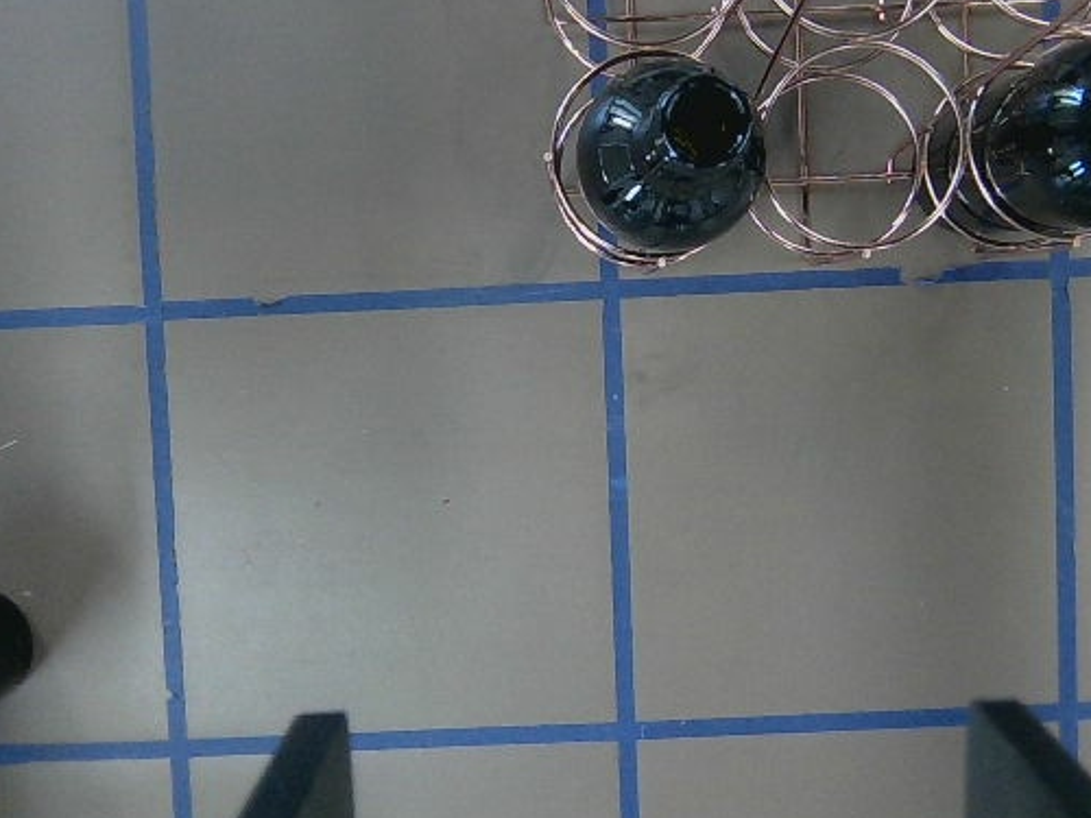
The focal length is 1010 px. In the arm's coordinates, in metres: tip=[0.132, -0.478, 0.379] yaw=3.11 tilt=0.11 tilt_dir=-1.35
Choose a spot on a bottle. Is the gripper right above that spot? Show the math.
Bottle: at (670, 140)
Spot straight below the gripper: (622, 473)
Error right in the picture ≈ 0.012 m
Error up in the picture ≈ 0.119 m
Picture right, in the arm's axes = (cos(yaw), sin(yaw)) = (cos(3.11), sin(3.11)) = (-1.000, 0.032)
Picture up, in the arm's axes = (-sin(yaw), cos(yaw)) = (-0.032, -1.000)
Move = error right × picture right + error up × picture up = 0.012 × (-1.000, 0.032) + 0.119 × (-0.032, -1.000) = (-0.016, -0.119) m
New position = tip + move = (0.132, -0.478) + (-0.016, -0.119) = (0.116, -0.597) m
Length of the move = √((-0.016)² + (-0.119)²) = 0.120 m
Lined up (within 0.02 m)? 0.120 ≥ 0.02, so no
